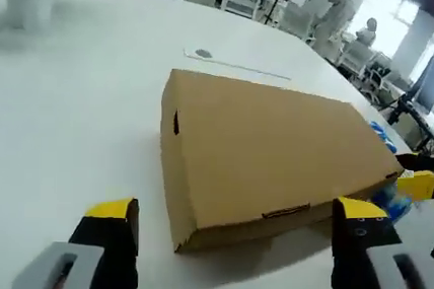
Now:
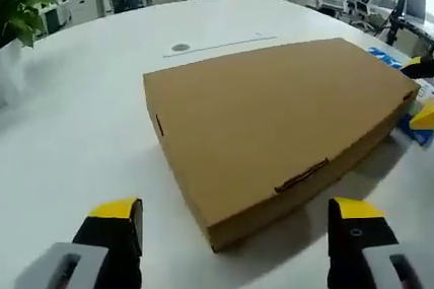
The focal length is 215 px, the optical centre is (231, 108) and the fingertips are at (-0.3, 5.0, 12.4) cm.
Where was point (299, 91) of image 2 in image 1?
[304, 141]
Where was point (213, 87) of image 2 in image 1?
[233, 108]
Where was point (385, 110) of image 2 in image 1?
[367, 181]
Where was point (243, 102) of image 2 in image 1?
[256, 133]
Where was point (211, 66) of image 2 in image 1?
[235, 86]
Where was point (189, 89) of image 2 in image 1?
[212, 101]
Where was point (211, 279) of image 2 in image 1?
[170, 276]
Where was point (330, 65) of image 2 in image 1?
[335, 127]
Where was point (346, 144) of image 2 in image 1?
[328, 200]
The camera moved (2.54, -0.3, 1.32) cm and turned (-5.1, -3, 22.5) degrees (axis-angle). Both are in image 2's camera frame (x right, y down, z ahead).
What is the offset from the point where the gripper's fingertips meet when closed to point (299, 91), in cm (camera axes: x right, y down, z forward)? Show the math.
Match in image 1: (304, 141)
Lens distortion: too large to triangulate
Depth ~ 17.5 cm
Right of the camera ~ 5.7 cm
Down from the camera ~ -1.4 cm
Offset = (right, down, depth) - fingertips = (5.7, -1.4, 17.5) - (-0.3, 5.0, 12.4) = (6.0, -6.4, 5.1) cm
Would closing now pinch that exact spot? no
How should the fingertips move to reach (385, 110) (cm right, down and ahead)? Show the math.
Match in image 1: (367, 181)
Lens distortion: too large to triangulate
Depth ~ 16.1 cm
Right of the camera ~ 14.2 cm
Down from the camera ~ 0.2 cm
Offset = (right, down, depth) - fingertips = (14.2, 0.2, 16.1) - (-0.3, 5.0, 12.4) = (14.5, -4.8, 3.7) cm
Would closing now pinch that exact spot? no
